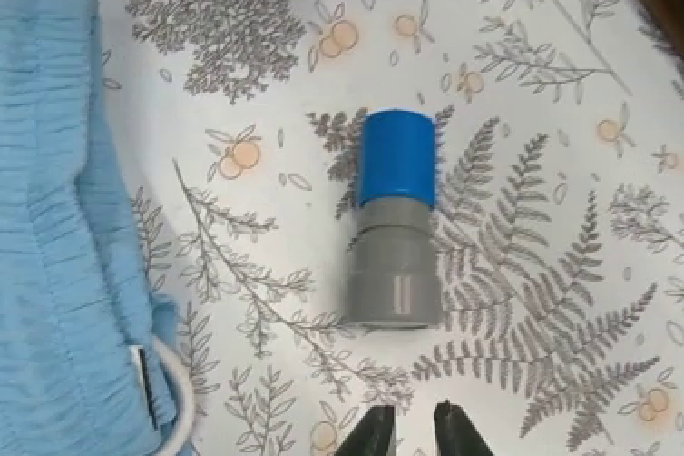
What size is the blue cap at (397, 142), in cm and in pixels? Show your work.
Actual size ≈ 3.0 cm
Endpoints: (396, 194), (399, 109)
Size in pixels = √((399 − 396)² + (194 − 109)²) = 85 px
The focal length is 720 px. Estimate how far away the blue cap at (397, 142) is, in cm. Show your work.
Distance = focal length × actual size ÷ size in pixels = 720 × 3.0 ÷ 85 = 25.4 cm
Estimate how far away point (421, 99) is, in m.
0.27
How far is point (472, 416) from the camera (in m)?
0.26
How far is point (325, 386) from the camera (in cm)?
25.3
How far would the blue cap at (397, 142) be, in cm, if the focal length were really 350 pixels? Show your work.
Distance = focal length × actual size ÷ size in pixels = 350 × 3.0 ÷ 85 = 12.4 cm
